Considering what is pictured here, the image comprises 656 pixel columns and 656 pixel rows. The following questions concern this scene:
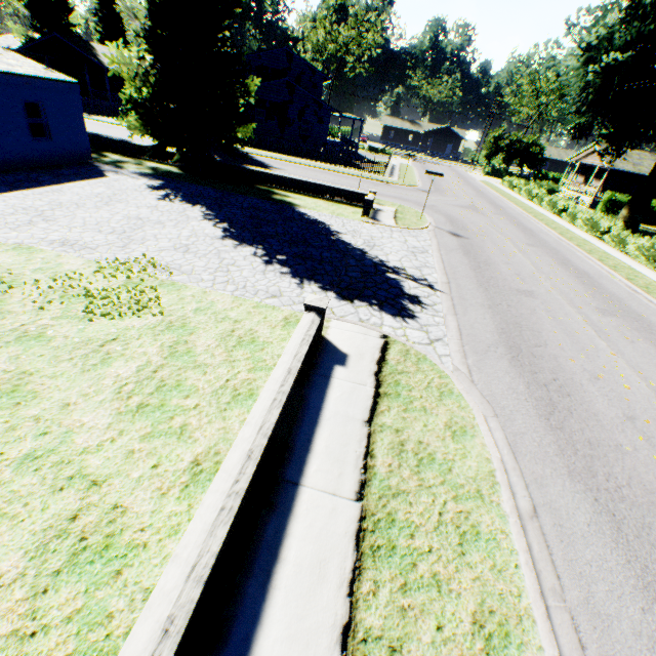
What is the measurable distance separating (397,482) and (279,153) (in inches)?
1388

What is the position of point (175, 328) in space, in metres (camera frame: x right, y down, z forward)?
(-3.13, 0.01, 6.74)

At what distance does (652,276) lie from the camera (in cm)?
1670

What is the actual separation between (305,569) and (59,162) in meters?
20.8

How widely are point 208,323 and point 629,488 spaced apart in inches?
318

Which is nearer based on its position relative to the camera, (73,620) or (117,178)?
(73,620)

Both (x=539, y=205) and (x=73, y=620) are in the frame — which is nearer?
(x=73, y=620)

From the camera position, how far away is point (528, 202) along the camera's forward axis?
34094mm

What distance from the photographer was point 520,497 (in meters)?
4.79

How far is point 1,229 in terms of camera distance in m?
9.16

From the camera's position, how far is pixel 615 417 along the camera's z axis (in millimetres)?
6668

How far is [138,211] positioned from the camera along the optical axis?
12.2 meters

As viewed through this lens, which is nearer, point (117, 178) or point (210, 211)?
point (210, 211)

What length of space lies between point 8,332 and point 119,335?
5.75 ft

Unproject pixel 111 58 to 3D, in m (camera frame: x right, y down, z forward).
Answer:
(-10.24, -12.71, 15.50)

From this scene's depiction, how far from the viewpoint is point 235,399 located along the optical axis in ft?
17.8

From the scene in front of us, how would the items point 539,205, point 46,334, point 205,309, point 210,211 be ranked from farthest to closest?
point 539,205 > point 210,211 > point 205,309 > point 46,334

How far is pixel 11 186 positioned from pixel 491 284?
714 inches

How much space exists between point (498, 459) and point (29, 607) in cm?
584

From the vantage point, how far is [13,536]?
3391mm

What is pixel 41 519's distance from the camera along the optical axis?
356 centimetres

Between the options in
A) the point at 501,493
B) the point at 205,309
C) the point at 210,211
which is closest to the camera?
the point at 501,493

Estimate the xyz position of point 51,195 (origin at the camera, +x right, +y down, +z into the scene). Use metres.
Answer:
(-10.20, -4.90, 12.12)
